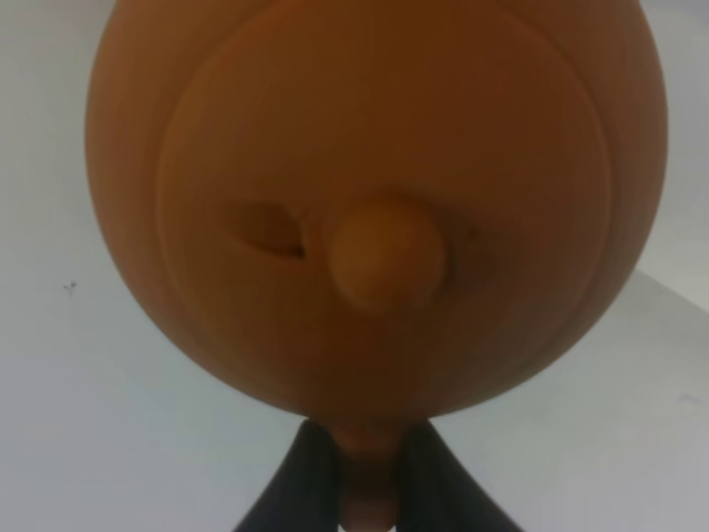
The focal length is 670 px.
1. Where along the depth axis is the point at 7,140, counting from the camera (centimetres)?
19.7 centimeters
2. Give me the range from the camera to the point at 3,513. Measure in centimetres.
23.5 centimeters
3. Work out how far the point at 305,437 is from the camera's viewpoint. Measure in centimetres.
10.9 centimeters
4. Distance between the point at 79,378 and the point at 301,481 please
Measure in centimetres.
15.4 centimeters
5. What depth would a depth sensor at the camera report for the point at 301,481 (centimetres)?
9.4 centimeters
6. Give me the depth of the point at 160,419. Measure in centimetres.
23.1 centimeters
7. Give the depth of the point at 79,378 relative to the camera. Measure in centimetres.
22.3 centimeters
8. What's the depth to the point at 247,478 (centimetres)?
24.2 centimeters
